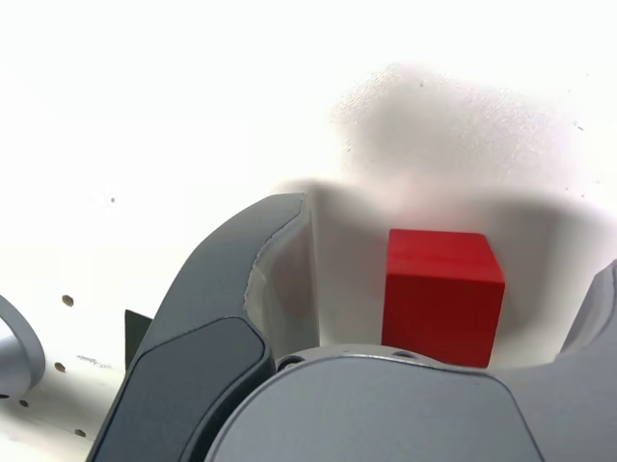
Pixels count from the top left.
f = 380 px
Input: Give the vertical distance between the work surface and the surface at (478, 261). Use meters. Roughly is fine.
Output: 0.03m.
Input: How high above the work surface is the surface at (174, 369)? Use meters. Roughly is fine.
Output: 0.12m.
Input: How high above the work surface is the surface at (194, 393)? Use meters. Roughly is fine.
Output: 0.12m.
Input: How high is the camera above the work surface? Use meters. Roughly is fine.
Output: 0.16m.
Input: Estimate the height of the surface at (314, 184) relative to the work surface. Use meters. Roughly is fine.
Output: 0.00m.
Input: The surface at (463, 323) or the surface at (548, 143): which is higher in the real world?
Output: The surface at (463, 323).
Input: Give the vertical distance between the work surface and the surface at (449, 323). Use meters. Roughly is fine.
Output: 0.05m.
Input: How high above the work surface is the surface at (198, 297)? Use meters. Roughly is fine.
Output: 0.10m.
